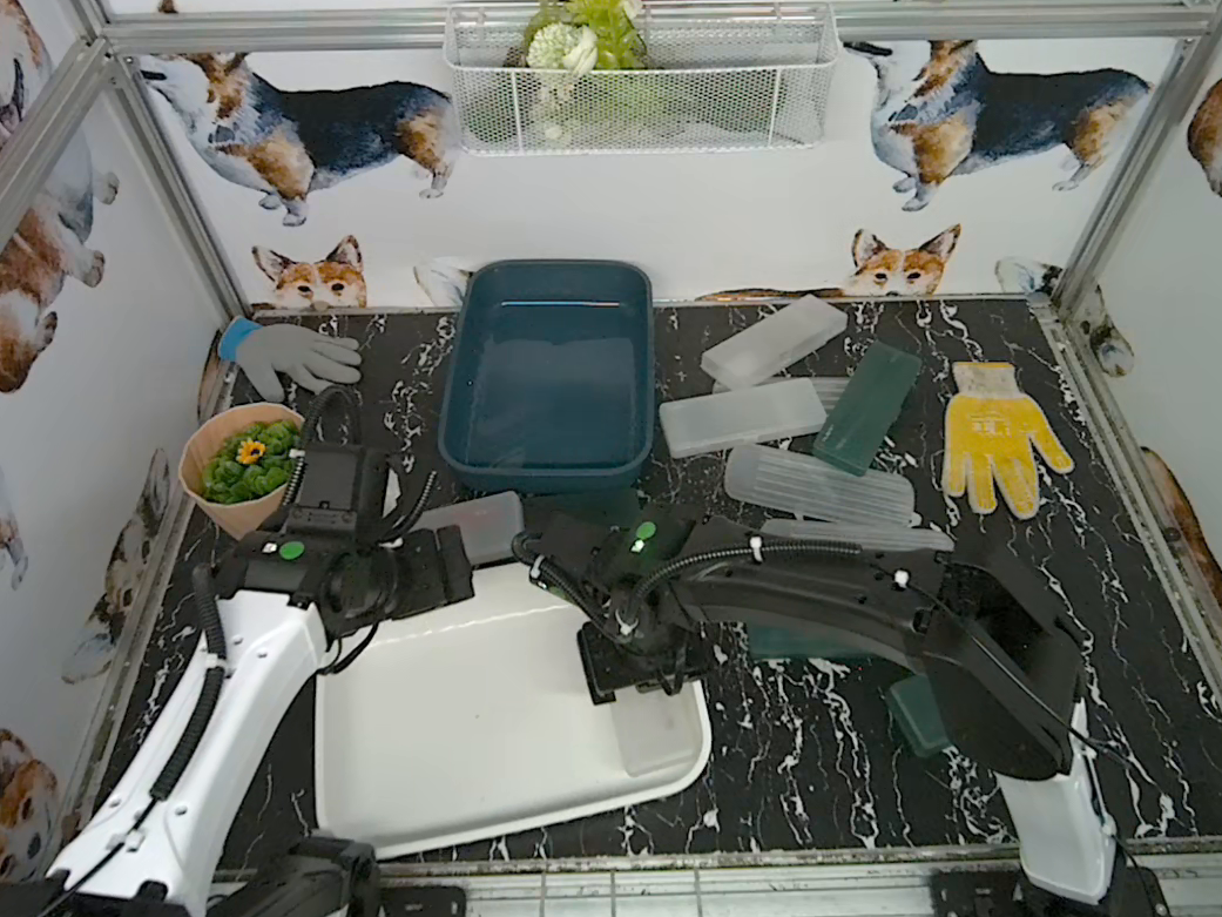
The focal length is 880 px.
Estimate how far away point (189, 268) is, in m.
1.156
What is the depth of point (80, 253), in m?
0.907
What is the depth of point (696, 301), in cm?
128.9
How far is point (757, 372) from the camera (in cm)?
113.2
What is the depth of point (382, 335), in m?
1.220
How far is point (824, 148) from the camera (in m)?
0.946
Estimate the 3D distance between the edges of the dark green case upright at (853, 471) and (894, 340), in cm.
19.8
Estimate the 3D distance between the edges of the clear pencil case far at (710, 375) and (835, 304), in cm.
22.2
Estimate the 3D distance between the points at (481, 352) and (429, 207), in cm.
20.3
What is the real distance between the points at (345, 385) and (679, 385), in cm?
43.7
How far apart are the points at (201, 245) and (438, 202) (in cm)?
31.3
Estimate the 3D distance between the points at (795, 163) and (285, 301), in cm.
74.2
